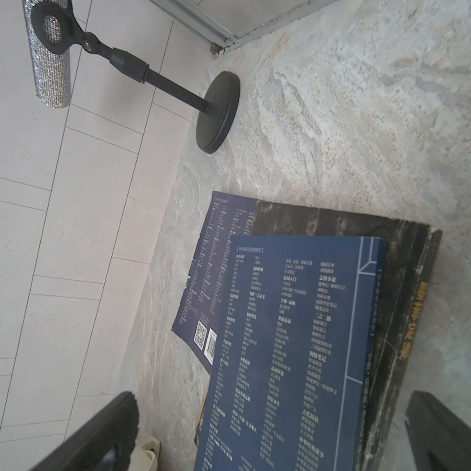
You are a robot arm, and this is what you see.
| the blue book at x=297, y=317 approach depth from the fingertips (meters) | 0.070 |
| required lateral move for the blue book at x=297, y=317 | right |
